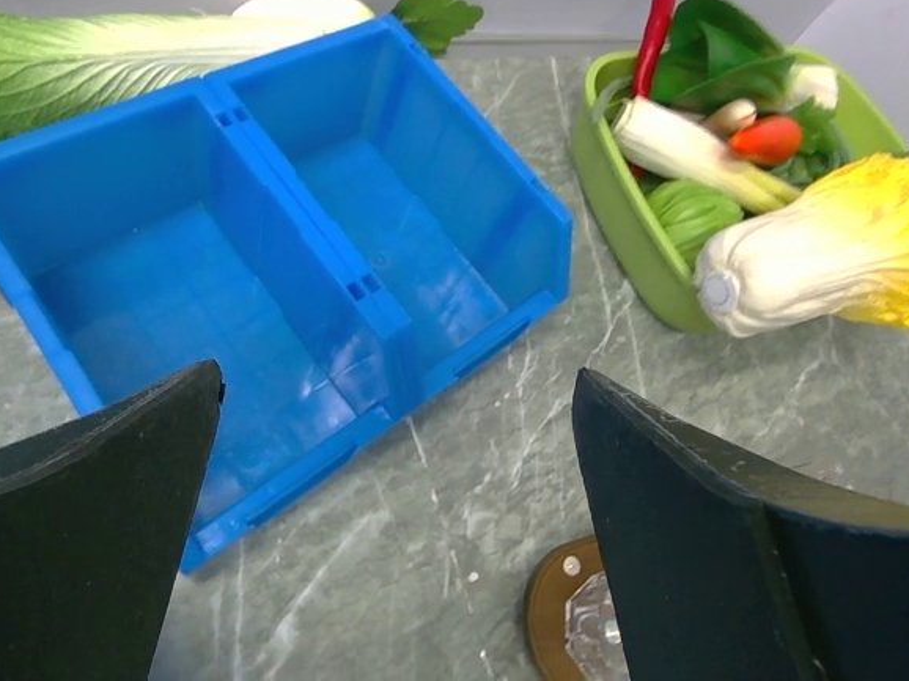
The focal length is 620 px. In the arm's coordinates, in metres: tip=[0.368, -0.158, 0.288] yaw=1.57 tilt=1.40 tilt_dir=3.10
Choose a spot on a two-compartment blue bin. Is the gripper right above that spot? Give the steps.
Two-compartment blue bin: pixel (304, 216)
Where the gripper would land: (294, 542)
Error right in the image ~ -0.023 m
Error up in the image ~ 0.159 m
Image right, in the arm's axes = (cos(yaw), sin(yaw)) = (cos(1.57), sin(1.57)) = (0.001, 1.000)
Image up, in the arm's axes = (-sin(yaw), cos(yaw)) = (-1.000, 0.001)
Move = error right * image right + error up * image up = -0.023 * (0.001, 1.000) + 0.159 * (-1.000, 0.001) = (-0.159, -0.023) m
Target = tip + move = (0.368, -0.158) + (-0.159, -0.023) = (0.209, -0.181) m
Distance to move = sqrt((-0.159)**2 + (-0.023)**2) = 0.161 m
Lined up (within 0.02 m)? 0.161 >= 0.02, so no
